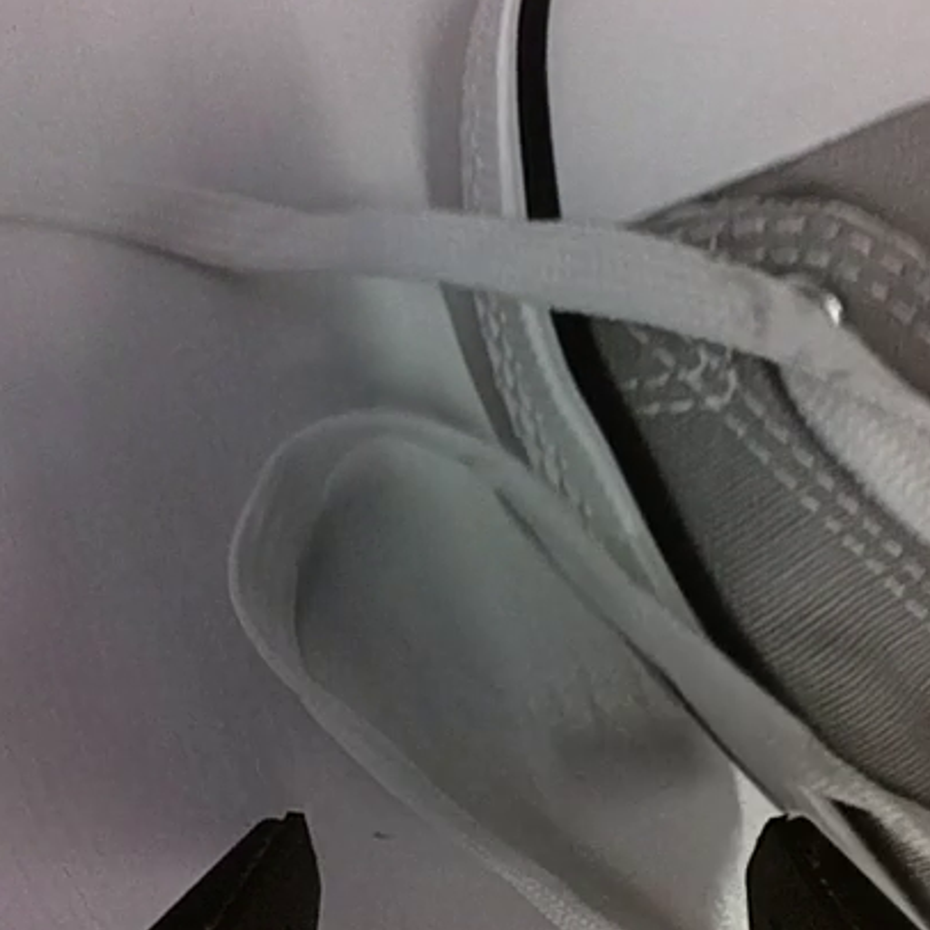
Q1. To center the gripper on the shoe seen at (825,440), go left or right?
A1. Right.

Q2. I'd like the distance from the camera to the shoe seen at (825,440). Report lengths in centimeters.
A2. Approximately 8 cm.

